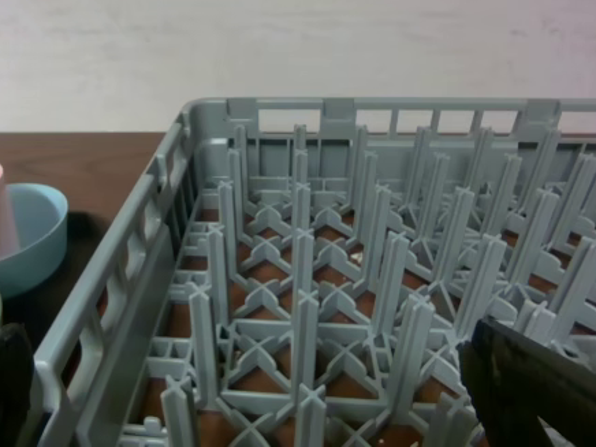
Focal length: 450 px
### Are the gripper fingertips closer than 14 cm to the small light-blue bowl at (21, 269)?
nope

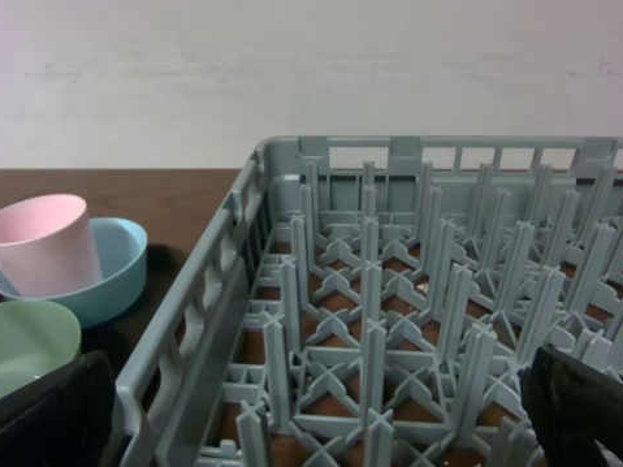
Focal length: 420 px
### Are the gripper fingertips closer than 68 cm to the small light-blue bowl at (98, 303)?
yep

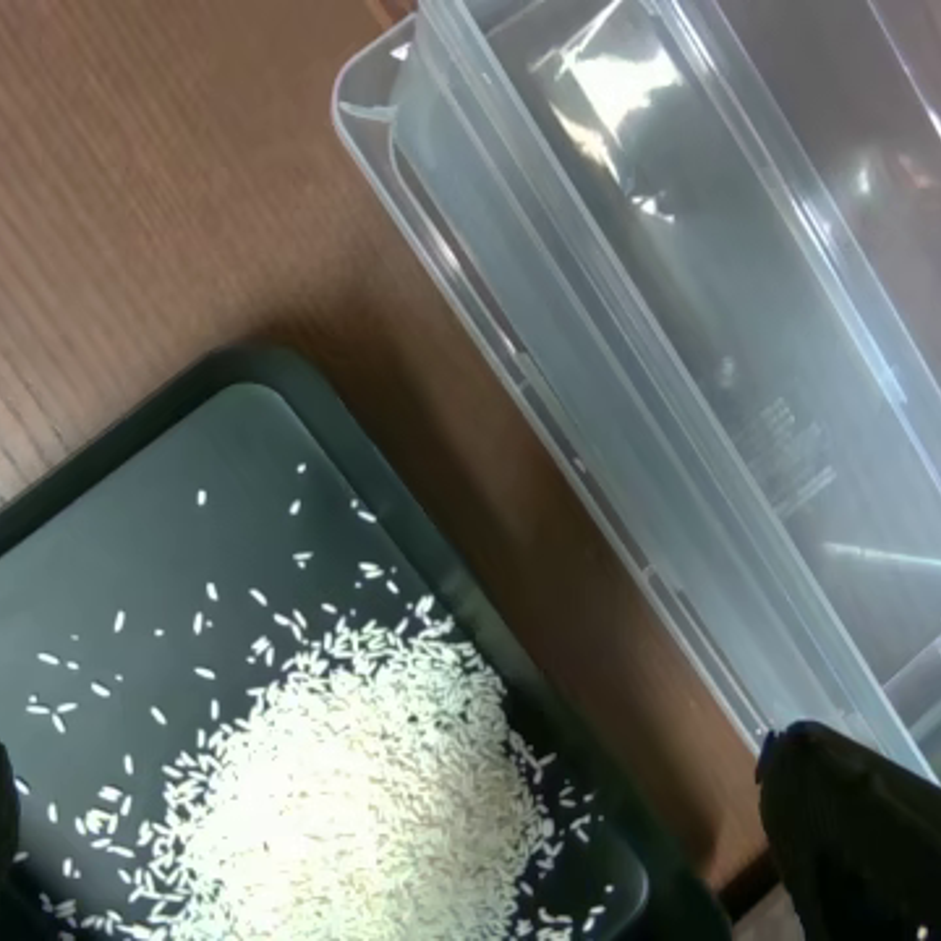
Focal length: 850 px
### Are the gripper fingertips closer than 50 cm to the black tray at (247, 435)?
yep

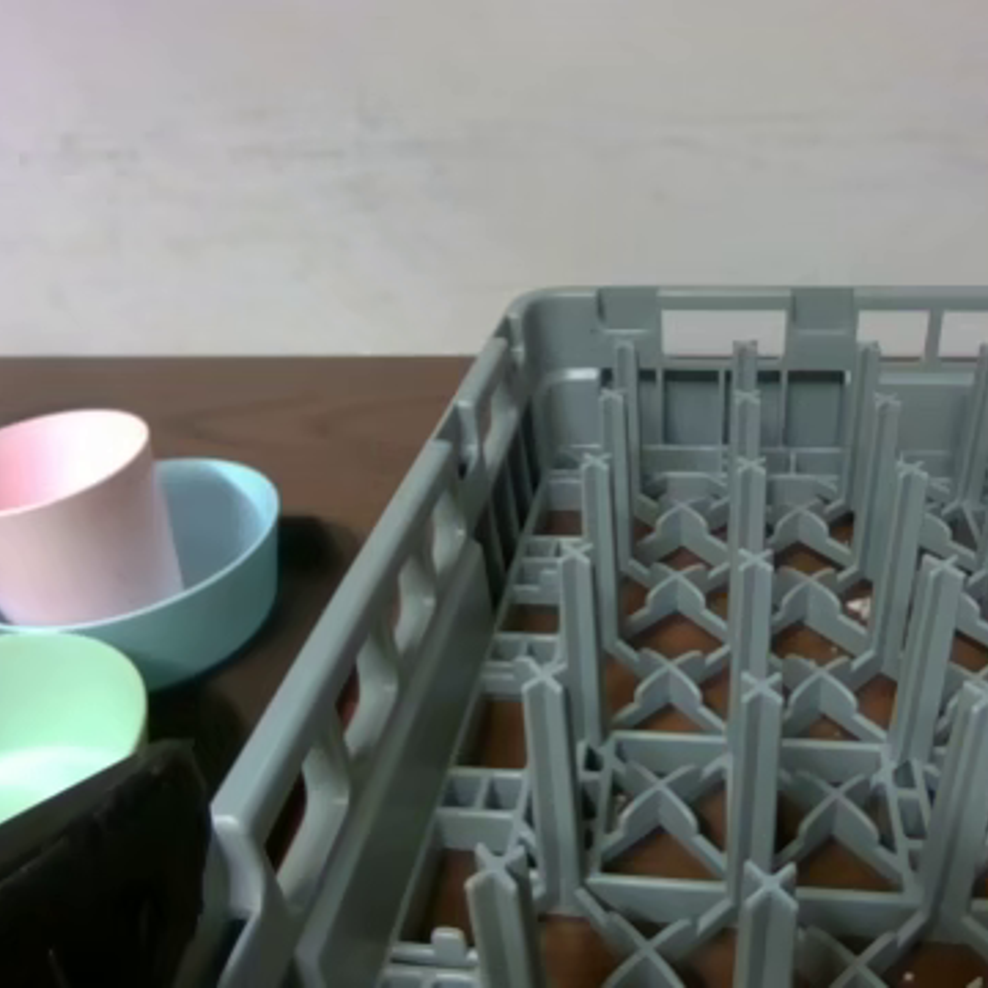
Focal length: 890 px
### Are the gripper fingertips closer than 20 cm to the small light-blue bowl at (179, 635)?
nope

